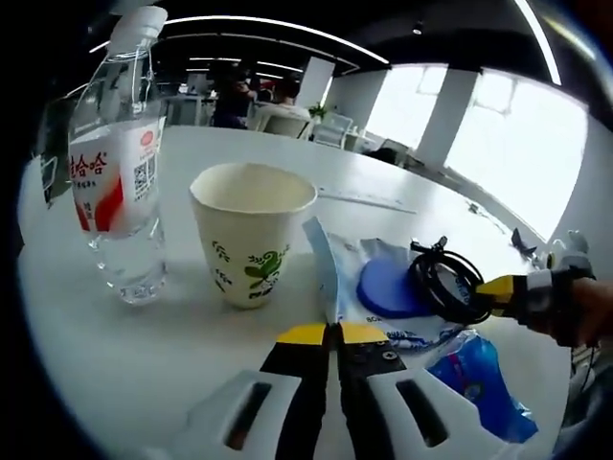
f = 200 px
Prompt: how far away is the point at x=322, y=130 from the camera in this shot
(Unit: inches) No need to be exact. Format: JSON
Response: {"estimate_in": 110}

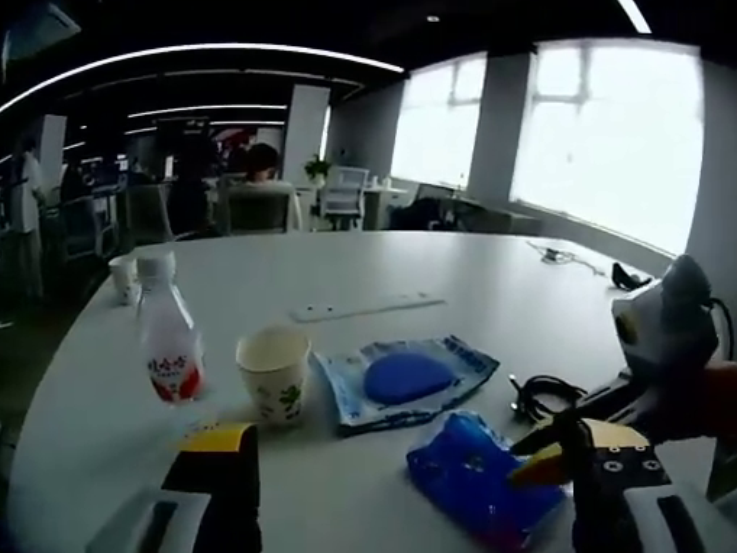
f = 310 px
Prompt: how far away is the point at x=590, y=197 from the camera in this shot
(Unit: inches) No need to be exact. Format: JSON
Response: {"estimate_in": 77}

